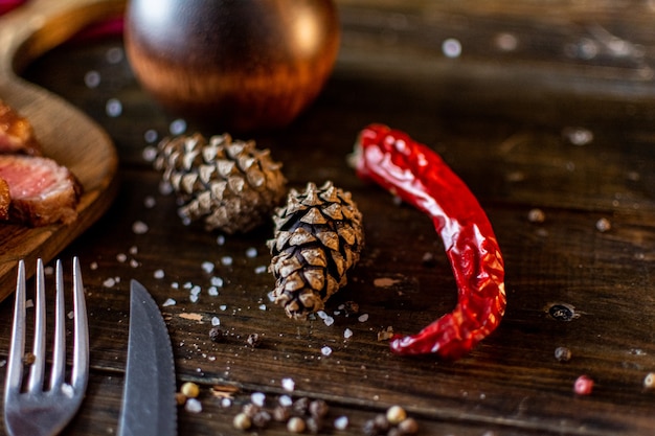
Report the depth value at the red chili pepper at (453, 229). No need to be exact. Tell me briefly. Depth: 372 millimeters.
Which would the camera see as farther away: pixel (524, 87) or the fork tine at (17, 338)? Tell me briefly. Pixel (524, 87), by depth.
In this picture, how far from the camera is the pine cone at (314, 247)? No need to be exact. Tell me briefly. 344 millimeters from the camera.
